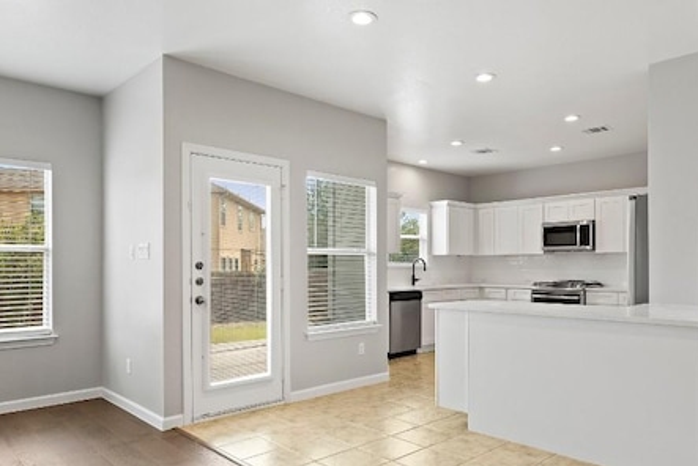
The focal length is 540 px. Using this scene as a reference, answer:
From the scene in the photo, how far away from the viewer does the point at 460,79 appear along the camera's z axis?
441 cm

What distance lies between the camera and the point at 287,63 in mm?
4174

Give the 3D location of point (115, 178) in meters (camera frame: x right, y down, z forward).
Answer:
(-1.98, -0.45, 4.83)

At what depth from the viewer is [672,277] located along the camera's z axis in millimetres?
3507

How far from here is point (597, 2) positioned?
3089 mm

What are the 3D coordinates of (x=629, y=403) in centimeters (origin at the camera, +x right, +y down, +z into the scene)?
(158, 96, 287)

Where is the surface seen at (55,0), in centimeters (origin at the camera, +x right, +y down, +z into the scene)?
(-164, -130, 330)

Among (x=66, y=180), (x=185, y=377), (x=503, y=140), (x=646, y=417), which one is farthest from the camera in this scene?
(x=503, y=140)

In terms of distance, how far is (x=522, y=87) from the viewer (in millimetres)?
4558

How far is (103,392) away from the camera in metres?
4.96

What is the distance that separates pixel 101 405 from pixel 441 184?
5.64 metres

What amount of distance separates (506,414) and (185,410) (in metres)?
2.36

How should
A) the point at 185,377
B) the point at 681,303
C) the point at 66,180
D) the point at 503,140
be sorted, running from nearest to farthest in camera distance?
the point at 681,303 < the point at 185,377 < the point at 66,180 < the point at 503,140

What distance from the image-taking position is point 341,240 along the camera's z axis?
5206 millimetres

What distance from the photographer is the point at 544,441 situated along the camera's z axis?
3274 mm

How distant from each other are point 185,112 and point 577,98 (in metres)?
3.33

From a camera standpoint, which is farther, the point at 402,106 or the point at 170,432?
the point at 402,106

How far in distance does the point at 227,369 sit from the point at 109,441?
3.12 ft

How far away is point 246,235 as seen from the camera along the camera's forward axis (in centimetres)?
450

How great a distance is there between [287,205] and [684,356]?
3.20m

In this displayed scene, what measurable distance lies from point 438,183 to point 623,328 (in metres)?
5.62

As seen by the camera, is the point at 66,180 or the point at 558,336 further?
the point at 66,180

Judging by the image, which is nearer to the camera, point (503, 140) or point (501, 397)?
point (501, 397)
